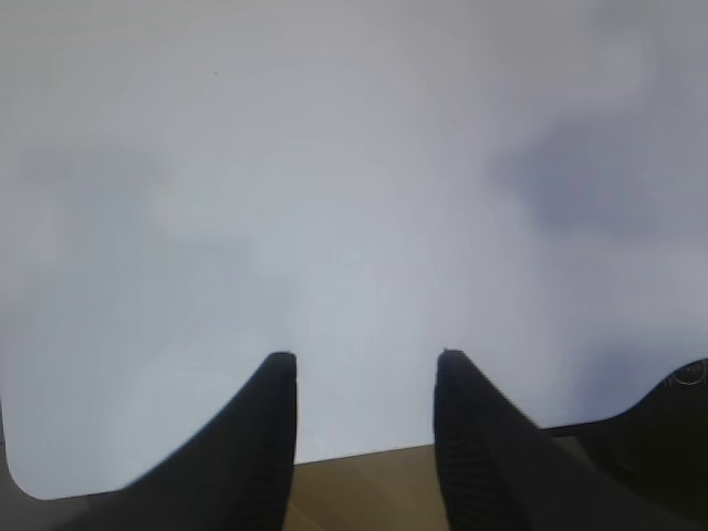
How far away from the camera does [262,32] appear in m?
0.370

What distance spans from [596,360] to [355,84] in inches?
8.76

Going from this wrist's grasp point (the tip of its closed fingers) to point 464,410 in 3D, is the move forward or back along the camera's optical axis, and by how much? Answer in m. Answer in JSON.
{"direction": "back", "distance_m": 0.027}

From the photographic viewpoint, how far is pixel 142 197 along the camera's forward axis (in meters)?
0.375

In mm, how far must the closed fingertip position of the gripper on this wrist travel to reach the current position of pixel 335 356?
223

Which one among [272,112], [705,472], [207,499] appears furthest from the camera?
[272,112]

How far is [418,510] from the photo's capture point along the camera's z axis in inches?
12.73

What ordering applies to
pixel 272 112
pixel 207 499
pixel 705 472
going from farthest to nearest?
pixel 272 112 → pixel 705 472 → pixel 207 499

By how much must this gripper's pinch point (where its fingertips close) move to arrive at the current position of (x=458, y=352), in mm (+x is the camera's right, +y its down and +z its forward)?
(60, 31, 205)

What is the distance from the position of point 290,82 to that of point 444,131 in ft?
0.354

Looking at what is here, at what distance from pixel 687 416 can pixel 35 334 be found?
1.345ft

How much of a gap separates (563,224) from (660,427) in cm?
12.4

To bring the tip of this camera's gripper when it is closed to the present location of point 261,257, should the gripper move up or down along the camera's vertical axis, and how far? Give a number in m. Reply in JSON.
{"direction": "up", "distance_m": 0.025}

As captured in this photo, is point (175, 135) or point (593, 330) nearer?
point (593, 330)

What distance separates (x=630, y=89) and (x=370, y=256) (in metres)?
0.182

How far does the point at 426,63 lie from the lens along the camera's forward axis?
1.138 feet

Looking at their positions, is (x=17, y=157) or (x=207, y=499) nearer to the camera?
(x=207, y=499)

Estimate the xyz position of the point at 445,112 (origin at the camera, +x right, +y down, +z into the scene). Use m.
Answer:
(0.057, -0.085, 0.341)

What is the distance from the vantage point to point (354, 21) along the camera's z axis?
359mm

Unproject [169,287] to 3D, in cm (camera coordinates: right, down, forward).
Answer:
(-12.3, 2.6, 36.4)

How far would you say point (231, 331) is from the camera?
0.354m

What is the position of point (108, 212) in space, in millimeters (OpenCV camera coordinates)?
(-169, -24, 378)

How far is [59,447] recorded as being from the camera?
1.202 feet

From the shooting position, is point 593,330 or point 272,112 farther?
point 272,112

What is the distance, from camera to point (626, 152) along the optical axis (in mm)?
319

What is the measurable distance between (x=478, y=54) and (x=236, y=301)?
0.220 meters

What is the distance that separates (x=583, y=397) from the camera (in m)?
0.312
